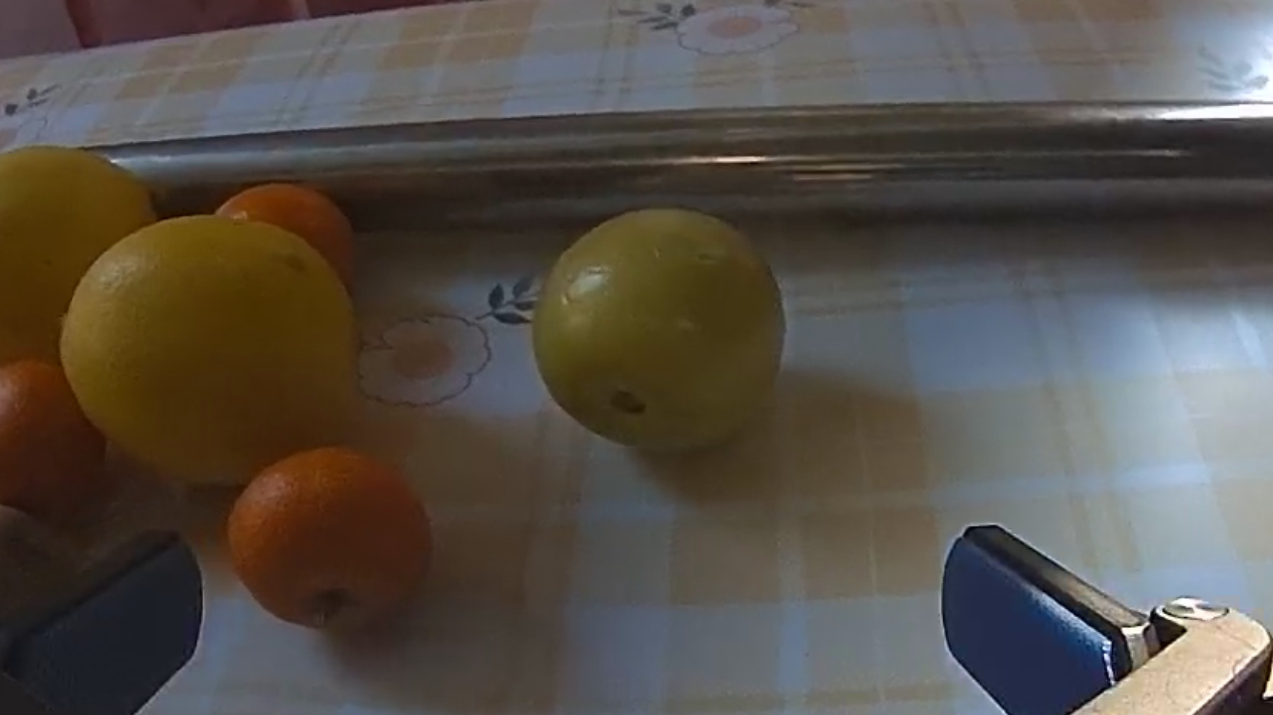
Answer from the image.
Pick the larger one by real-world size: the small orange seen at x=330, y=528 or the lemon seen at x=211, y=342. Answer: The lemon.
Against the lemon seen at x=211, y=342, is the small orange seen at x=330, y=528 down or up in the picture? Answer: Down.
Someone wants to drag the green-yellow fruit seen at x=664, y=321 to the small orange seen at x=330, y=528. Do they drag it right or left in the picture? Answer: Left.
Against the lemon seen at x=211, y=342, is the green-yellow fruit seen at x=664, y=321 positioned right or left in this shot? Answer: Right.
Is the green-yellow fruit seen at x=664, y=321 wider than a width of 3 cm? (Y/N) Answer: Y.
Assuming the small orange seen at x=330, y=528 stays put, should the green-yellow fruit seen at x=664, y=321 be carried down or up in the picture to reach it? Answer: Down.
